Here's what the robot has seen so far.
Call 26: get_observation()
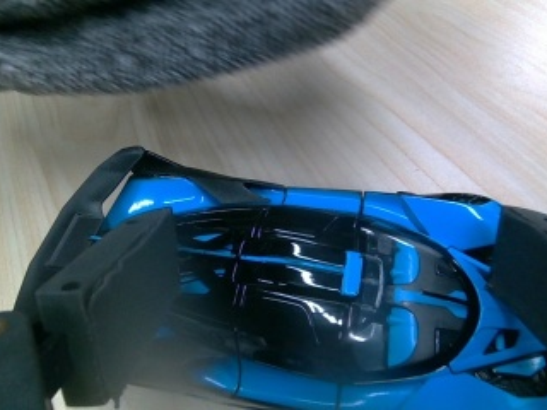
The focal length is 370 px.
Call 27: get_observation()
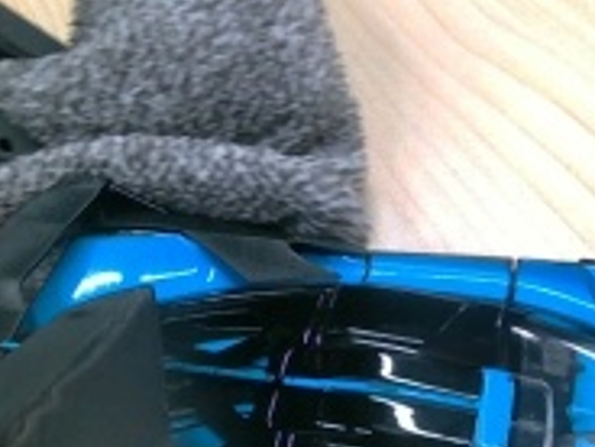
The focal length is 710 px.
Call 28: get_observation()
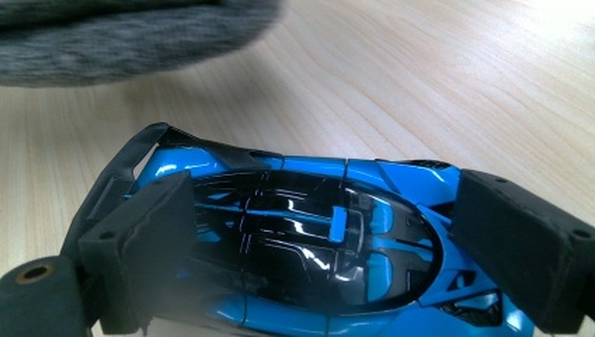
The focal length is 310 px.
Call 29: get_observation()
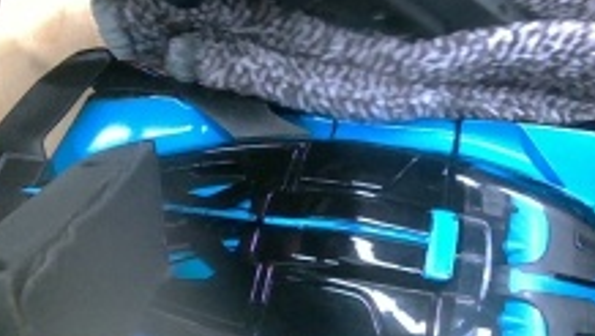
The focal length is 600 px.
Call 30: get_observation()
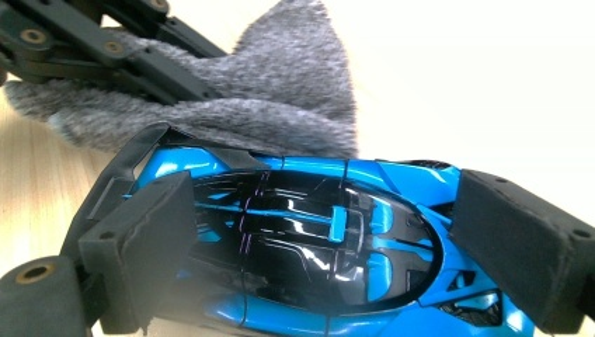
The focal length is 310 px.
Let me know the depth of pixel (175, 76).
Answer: about 4.7 in
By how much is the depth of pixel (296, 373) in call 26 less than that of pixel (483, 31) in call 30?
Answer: 3.8 in
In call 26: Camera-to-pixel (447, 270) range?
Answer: about 3.7 in
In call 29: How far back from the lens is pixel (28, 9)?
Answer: about 7.6 in
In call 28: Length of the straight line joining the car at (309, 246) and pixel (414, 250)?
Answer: about 1.3 in
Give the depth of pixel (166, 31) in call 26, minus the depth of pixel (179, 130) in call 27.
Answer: -1.4 in
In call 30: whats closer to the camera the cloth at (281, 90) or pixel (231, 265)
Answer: pixel (231, 265)
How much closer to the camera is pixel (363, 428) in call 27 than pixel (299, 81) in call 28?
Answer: 3.4 in
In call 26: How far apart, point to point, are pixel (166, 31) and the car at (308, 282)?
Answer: about 3.1 in
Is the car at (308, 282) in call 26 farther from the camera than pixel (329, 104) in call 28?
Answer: no
